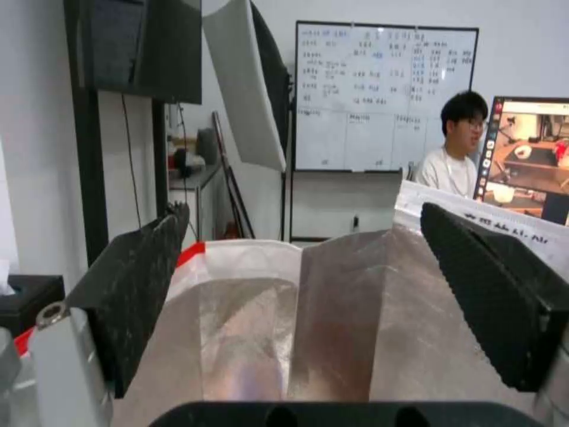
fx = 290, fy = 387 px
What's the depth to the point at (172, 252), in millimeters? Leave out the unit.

110

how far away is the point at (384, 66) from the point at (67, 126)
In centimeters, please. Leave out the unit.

249.0

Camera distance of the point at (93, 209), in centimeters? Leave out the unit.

75.9

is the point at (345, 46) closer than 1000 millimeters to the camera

Nope.

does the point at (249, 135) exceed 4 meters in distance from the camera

Nope.

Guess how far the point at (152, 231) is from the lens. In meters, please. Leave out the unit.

0.098

